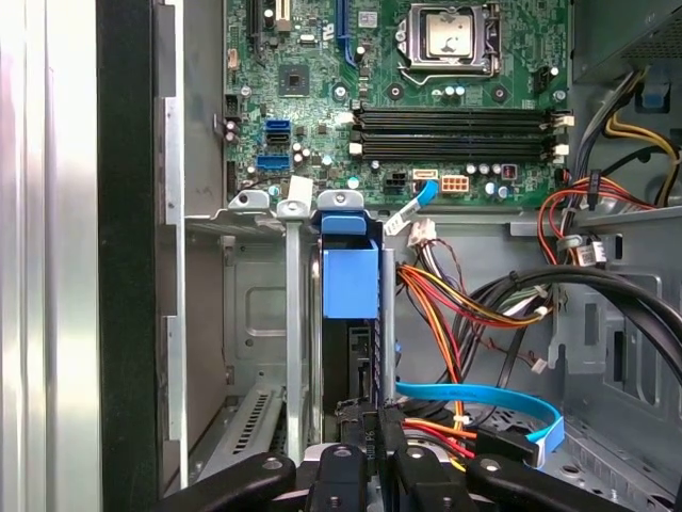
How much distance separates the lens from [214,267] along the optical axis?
0.29 metres

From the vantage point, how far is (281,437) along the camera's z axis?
0.779 feet

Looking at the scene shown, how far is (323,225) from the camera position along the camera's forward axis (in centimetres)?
15.7

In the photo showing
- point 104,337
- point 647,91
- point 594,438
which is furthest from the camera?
point 647,91

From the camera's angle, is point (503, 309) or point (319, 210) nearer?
point (319, 210)

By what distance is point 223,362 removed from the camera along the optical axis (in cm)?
30.4

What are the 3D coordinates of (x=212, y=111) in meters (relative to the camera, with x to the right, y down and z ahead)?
(-0.085, -0.099, 0.278)

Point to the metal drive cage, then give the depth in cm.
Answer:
[256, 341], 31.9 cm

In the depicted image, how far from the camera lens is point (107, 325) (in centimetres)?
14.3

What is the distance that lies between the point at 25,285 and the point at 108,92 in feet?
0.82

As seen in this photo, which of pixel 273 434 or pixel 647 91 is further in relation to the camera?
pixel 647 91

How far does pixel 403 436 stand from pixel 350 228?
74mm

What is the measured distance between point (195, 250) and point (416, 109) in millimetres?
181

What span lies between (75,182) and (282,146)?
0.16 metres

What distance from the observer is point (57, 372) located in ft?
1.05

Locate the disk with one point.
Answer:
(348, 280)

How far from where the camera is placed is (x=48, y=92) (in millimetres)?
315

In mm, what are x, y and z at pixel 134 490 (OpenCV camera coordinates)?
(-72, 80, 145)

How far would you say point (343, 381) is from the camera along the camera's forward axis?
0.17 m

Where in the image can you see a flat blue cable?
(480,400)
